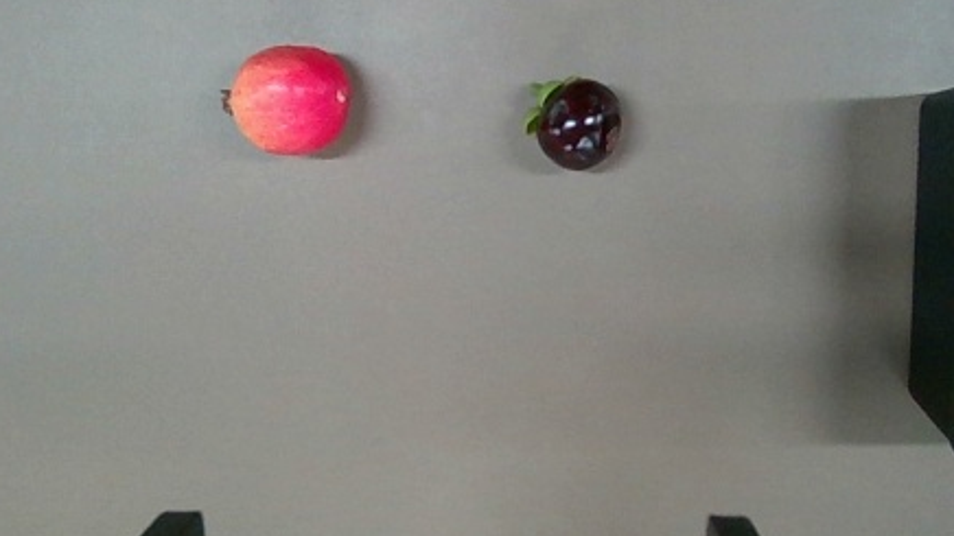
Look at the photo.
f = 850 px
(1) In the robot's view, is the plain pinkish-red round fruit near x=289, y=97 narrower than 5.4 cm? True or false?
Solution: false
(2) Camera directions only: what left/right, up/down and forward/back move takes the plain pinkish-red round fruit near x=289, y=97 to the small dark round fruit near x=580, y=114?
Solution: right by 19.1 cm, down by 1.1 cm, forward by 0.5 cm
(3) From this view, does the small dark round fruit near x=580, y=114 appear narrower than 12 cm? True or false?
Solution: true
